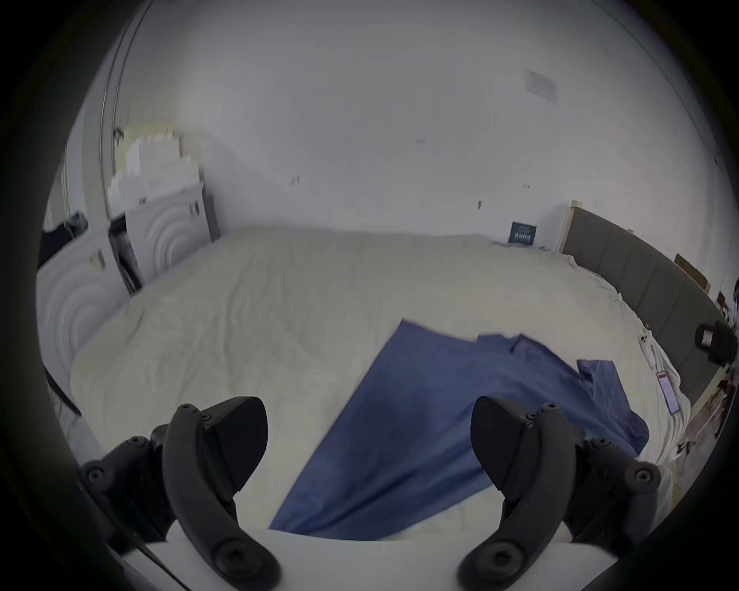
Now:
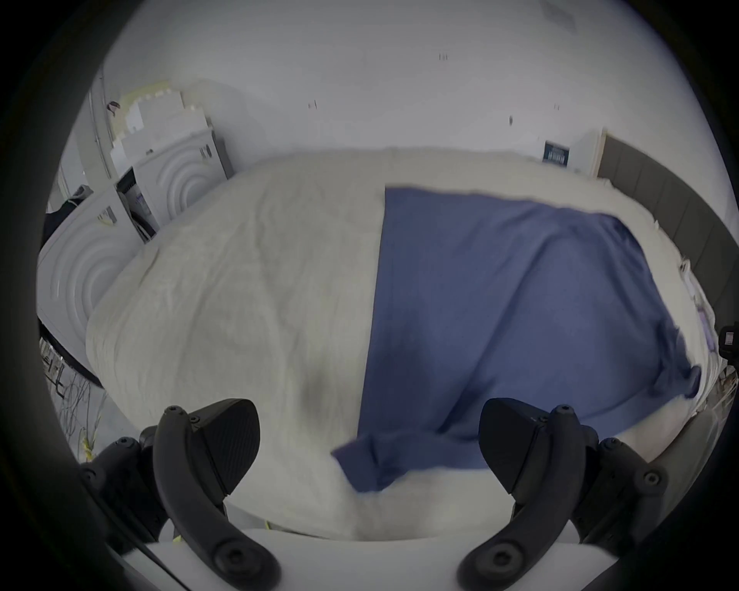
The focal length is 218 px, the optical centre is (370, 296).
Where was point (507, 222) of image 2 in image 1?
[440, 345]
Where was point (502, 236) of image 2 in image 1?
[429, 363]
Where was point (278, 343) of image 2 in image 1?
hidden
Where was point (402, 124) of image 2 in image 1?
[375, 208]
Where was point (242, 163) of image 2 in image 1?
[227, 225]
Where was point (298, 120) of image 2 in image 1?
[281, 193]
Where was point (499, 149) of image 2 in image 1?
[466, 232]
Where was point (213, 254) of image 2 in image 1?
[190, 345]
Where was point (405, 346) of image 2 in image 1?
[324, 463]
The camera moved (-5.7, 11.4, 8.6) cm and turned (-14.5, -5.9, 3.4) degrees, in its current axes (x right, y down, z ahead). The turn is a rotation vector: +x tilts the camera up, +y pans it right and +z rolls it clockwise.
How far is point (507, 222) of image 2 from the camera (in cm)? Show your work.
In image 1: (440, 345)
Lens distortion: too large to triangulate
Depth: about 32.4 cm
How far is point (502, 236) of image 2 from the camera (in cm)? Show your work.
In image 1: (429, 363)
Lens distortion: too large to triangulate
Depth: about 30.0 cm
